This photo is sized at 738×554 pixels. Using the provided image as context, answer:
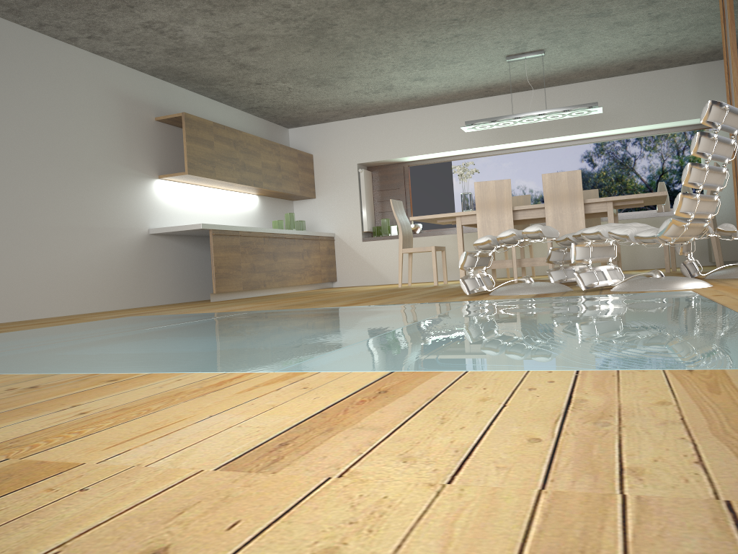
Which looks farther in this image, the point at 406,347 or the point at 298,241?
the point at 298,241

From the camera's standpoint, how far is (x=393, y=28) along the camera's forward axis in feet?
19.5

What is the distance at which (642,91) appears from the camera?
7.96 meters

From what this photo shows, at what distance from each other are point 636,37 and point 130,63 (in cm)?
521

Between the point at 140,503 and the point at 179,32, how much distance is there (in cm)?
574

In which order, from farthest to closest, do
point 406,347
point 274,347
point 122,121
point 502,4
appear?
1. point 122,121
2. point 502,4
3. point 274,347
4. point 406,347

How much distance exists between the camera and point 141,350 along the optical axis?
2131 millimetres

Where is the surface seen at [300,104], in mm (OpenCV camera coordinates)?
(-902, -2011, 8371)

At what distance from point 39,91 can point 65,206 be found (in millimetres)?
992

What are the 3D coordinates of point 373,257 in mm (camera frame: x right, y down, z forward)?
(68, 1, 9250)

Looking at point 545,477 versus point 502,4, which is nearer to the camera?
point 545,477

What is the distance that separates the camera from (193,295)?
7.25 metres

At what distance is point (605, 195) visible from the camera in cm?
853

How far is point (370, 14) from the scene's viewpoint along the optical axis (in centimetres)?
558

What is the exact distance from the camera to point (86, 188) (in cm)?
588

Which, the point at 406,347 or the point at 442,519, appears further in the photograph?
the point at 406,347

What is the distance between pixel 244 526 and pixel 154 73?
6938 mm

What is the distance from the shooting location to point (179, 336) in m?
2.61

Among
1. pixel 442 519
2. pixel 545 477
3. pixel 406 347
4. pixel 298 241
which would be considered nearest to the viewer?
pixel 442 519

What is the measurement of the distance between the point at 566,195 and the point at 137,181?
4251mm

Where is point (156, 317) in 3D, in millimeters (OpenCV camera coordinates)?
(-1401, 394, 4204)

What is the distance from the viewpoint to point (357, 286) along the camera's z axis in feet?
29.4

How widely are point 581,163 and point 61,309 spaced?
658 cm
